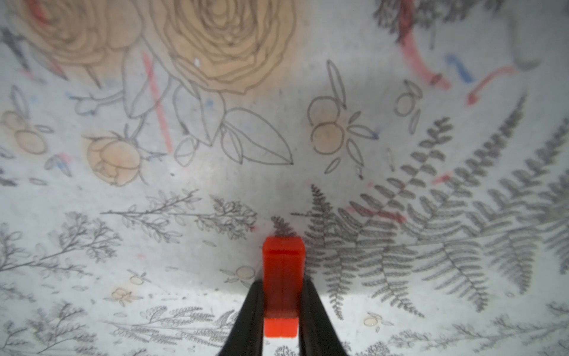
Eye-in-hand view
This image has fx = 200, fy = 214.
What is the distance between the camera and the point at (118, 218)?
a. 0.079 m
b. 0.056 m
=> a.
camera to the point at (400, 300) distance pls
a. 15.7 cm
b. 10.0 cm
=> b.
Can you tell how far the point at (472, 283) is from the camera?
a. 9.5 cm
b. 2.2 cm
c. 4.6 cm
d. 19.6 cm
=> a.
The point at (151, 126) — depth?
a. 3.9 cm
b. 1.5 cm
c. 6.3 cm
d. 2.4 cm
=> c.
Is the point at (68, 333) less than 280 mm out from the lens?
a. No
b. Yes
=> b.
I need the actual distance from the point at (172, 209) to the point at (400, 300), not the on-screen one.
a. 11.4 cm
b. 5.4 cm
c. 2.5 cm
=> a.
